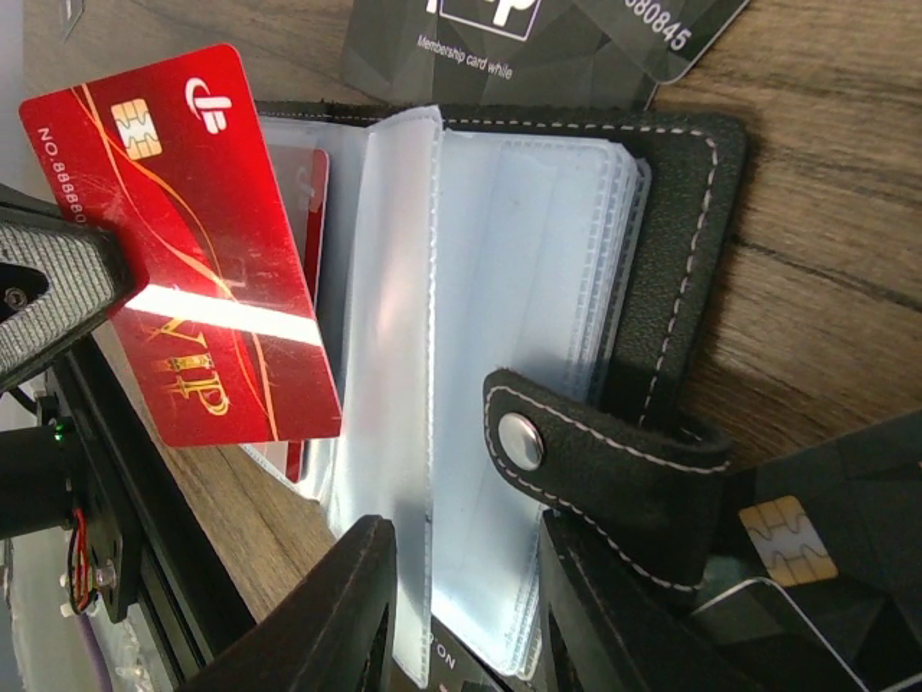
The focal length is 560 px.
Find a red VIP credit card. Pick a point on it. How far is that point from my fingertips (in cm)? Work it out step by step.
Where the fingertips would meet: pixel (467, 549), depth ≈ 9.5 cm
Red VIP credit card: pixel (151, 152), depth ≈ 11.7 cm
Ahead = object depth - fingertip depth = 11.7 - 9.5 = 2.2 cm
Right of the fingertips ≈ -6.6 cm
Down from the fingertips ≈ -7.5 cm
Straight-line distance = √(ahead² + right² + down²) = √(2.2² + (-6.6)² + (-7.5)²) = 10.2 cm
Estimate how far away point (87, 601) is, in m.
0.349
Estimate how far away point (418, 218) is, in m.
0.106
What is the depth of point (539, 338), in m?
0.094
